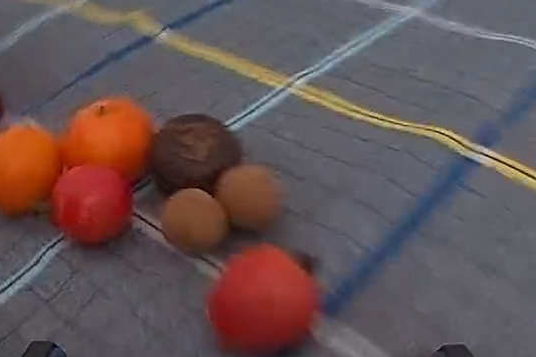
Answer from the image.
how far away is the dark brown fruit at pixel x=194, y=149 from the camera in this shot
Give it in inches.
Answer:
9.5 in
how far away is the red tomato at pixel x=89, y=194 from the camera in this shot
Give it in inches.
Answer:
8.9 in
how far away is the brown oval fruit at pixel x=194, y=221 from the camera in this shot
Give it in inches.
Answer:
8.7 in
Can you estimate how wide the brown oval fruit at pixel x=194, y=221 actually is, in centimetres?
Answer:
2.5 cm
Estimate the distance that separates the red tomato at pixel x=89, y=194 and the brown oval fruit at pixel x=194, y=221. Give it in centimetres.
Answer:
4.2 cm
